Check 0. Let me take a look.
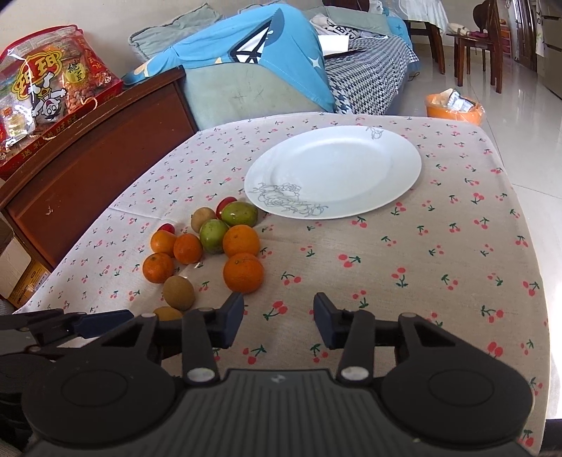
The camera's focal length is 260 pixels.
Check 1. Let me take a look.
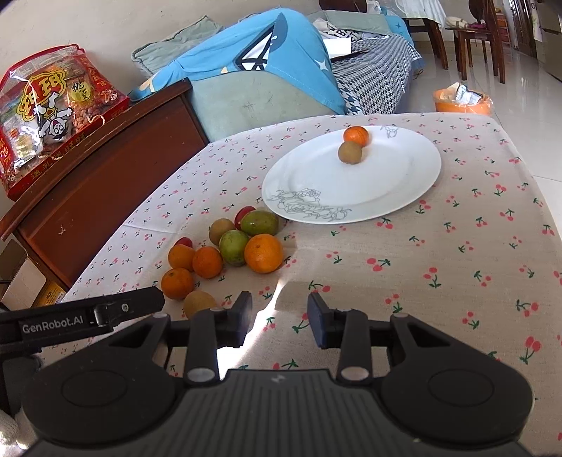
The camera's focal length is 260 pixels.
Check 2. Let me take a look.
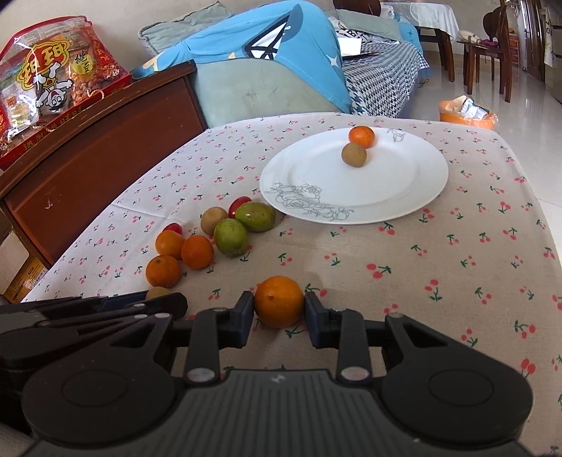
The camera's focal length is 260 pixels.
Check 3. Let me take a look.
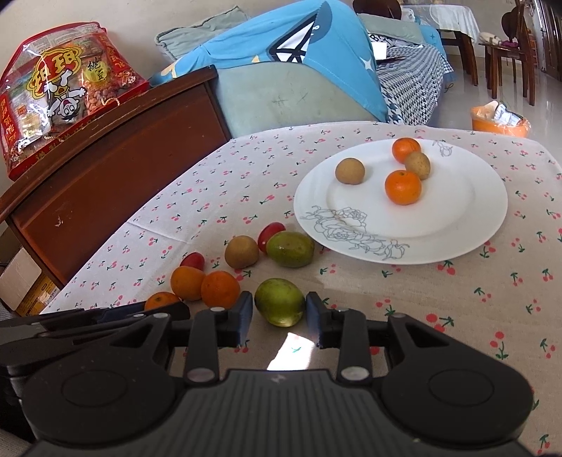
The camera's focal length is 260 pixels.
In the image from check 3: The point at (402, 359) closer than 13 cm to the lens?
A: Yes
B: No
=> A
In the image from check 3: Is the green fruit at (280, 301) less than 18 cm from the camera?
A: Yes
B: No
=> A
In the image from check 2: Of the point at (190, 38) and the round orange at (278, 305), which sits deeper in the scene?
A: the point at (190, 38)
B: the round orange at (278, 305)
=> A
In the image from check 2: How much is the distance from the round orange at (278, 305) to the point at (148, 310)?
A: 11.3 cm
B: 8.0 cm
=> B
